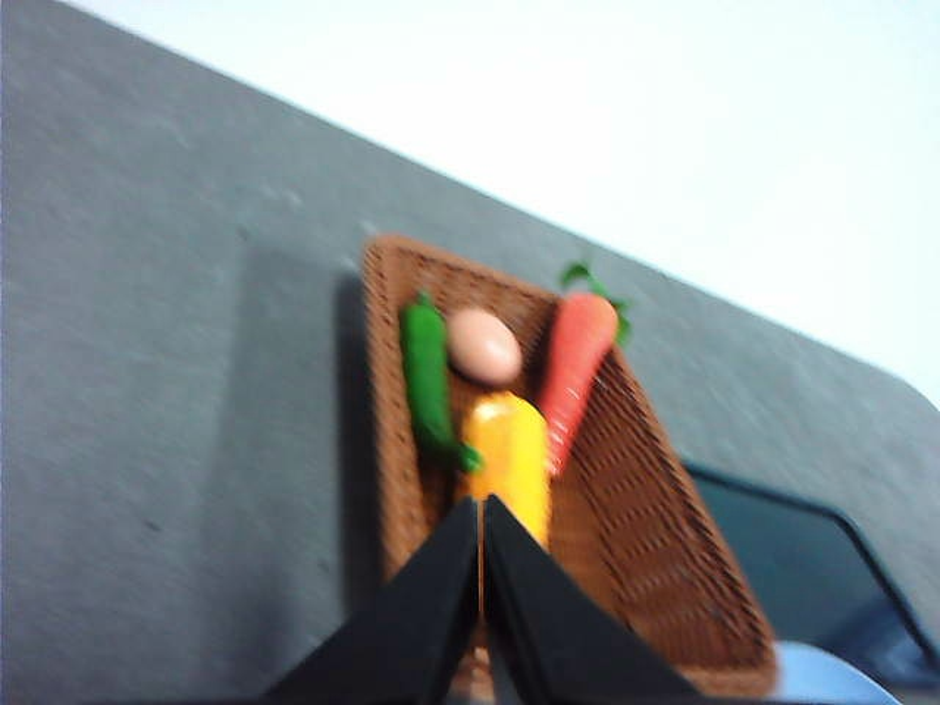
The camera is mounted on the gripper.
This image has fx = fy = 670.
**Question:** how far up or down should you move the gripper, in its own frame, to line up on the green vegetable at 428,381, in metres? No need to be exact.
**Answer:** 0.08 metres down

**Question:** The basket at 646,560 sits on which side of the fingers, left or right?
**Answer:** right

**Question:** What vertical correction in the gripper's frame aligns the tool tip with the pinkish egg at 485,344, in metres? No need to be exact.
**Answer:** 0.07 metres down

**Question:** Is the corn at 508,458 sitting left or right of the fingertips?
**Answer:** right

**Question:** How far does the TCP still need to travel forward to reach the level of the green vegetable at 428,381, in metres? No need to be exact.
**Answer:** about 0.25 metres

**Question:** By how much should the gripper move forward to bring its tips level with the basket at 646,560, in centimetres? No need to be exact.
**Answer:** about 20 centimetres

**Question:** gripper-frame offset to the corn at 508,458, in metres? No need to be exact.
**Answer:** 0.01 metres right / 0.09 metres down / 0.19 metres forward

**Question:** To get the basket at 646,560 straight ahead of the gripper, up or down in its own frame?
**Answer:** down

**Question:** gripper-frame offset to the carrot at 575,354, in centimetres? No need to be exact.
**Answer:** 6 centimetres right / 8 centimetres down / 31 centimetres forward

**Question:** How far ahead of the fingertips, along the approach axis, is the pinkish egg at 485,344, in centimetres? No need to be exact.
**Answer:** about 30 centimetres

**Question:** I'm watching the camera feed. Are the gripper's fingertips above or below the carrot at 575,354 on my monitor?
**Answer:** below

